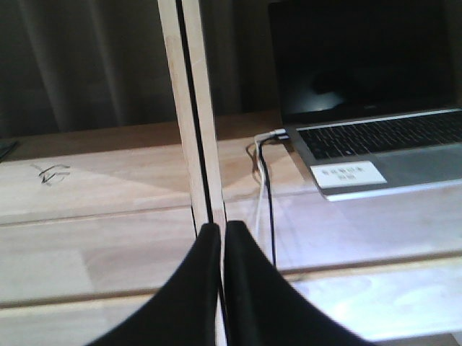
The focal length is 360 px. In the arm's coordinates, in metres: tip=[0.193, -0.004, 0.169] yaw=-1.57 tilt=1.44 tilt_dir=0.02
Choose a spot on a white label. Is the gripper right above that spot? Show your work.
White label: at (362, 172)
Going straight down, the gripper lands: below the image
Error right in the image: about 0.161 m
Error up in the image: about 0.299 m
Image right, in the arm's axes = (cos(yaw), sin(yaw)) = (cos(-1.57), sin(-1.57)) = (0.001, -1.000)
Image up, in the arm's axes = (-sin(yaw), cos(yaw)) = (1.000, 0.001)
Move = error right * image right + error up * image up = 0.161 * (0.001, -1.000) + 0.299 * (1.000, 0.001) = (0.299, -0.161) m
Goal = tip + move = (0.193, -0.004) + (0.299, -0.161) = (0.492, -0.165) m
Length of the move = sqrt(0.299^2 + (-0.161)^2) = 0.340 m
Lined up (within 0.02 m)? 0.340 >= 0.02, so no
